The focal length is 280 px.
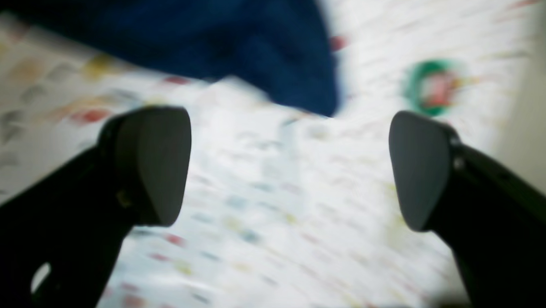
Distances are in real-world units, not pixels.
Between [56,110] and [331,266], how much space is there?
0.280 metres

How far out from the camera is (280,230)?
265 mm

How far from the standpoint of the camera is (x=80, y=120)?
186 millimetres

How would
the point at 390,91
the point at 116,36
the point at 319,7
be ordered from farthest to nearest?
the point at 390,91
the point at 319,7
the point at 116,36

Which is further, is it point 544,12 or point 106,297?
point 544,12

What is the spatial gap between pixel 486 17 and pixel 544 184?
1.048 ft

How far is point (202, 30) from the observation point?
19.3cm

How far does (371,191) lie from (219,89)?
0.621ft

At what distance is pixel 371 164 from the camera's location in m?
0.280

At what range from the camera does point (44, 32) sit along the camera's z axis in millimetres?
167

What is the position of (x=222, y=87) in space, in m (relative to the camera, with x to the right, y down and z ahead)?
(-0.038, -0.050, 0.209)

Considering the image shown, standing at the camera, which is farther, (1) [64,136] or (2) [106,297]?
(2) [106,297]

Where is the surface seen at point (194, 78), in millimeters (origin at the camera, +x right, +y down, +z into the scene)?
(-56, -54, 201)

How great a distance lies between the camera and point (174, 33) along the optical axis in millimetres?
188

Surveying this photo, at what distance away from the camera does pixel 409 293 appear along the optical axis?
370mm

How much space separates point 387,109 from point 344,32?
3.47 inches

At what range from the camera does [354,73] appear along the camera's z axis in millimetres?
243

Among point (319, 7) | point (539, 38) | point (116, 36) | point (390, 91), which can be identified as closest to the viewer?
point (116, 36)

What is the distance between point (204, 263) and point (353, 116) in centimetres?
19.1

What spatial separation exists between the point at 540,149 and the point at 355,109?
1.141ft

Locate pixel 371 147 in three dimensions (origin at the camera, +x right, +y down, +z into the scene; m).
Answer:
(0.100, -0.006, 0.273)

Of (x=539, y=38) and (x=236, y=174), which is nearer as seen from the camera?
(x=236, y=174)

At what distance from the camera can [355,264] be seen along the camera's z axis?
1.031 ft
